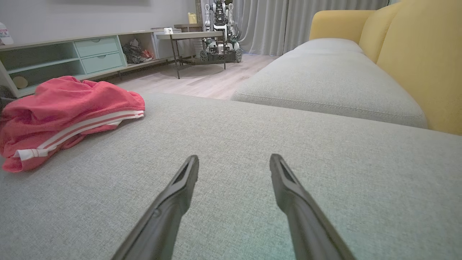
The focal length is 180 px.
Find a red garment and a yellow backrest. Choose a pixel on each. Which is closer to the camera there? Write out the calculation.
Red garment: pixel (74, 108), depth ≈ 23.9 cm
Yellow backrest: pixel (421, 52), depth ≈ 56.5 cm
Compare the depths: 23.9 < 56.5
Closer to the camera: red garment
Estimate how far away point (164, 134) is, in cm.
26.5
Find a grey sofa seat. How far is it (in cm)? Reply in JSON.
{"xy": [376, 168], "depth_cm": 18.4}
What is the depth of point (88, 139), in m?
0.270
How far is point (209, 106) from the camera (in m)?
0.354
